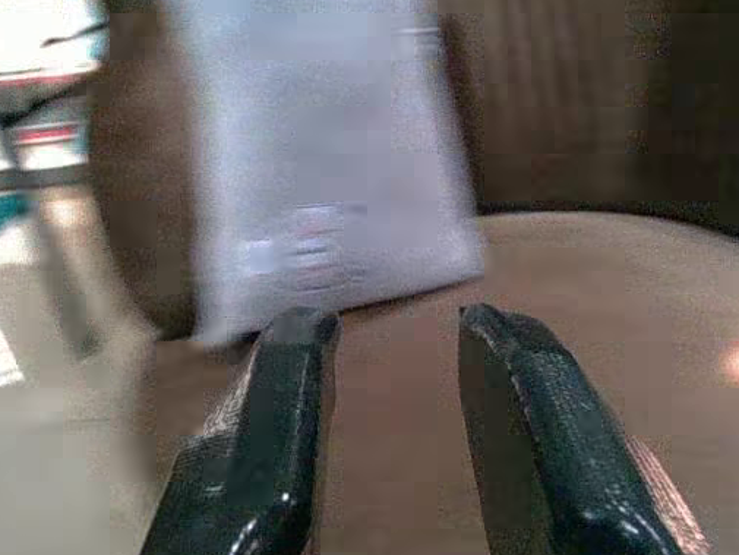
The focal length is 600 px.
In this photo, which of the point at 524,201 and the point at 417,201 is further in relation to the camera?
the point at 524,201

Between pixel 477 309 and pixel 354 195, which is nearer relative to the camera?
pixel 477 309

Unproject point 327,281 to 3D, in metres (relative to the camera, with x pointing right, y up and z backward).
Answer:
(-0.035, -0.004, -0.491)

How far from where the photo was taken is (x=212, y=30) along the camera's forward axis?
474mm

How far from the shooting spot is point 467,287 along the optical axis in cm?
56.0

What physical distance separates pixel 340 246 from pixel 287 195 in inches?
2.32

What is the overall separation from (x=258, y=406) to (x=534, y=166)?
721 millimetres

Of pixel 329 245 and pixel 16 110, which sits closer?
pixel 329 245

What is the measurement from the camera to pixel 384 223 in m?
0.497

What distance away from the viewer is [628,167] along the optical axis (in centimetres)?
73.6

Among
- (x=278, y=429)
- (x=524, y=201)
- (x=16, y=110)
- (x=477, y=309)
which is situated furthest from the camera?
(x=16, y=110)

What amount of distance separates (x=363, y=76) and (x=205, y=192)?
165 millimetres

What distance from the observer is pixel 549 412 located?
0.067 m

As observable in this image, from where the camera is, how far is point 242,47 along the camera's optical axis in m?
0.469

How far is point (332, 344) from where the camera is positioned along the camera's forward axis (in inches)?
3.40

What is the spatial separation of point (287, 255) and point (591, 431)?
1.385ft

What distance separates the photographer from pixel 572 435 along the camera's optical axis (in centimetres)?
6.4

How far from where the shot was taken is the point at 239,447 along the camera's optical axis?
2.45 inches

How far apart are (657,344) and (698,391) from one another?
0.050 meters

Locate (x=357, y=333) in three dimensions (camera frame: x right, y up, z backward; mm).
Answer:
(-10, -48, -511)

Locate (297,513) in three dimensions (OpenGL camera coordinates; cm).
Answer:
(-0.7, -2.3, -5.7)

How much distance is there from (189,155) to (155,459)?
0.844 ft

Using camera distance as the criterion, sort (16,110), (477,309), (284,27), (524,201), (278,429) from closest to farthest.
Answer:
(278,429), (477,309), (284,27), (524,201), (16,110)
